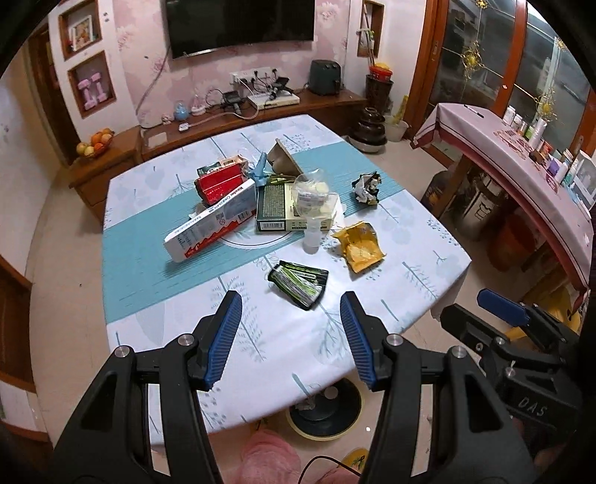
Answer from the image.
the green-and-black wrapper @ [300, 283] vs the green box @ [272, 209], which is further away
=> The green box
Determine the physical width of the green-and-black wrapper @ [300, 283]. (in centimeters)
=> 5.8 centimeters
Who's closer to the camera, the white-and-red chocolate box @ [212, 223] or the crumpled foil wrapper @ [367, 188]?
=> The white-and-red chocolate box
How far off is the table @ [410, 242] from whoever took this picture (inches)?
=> 16.0 inches
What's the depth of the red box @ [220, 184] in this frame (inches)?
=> 15.9 inches
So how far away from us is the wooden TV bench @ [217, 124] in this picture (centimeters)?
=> 139.2 centimeters
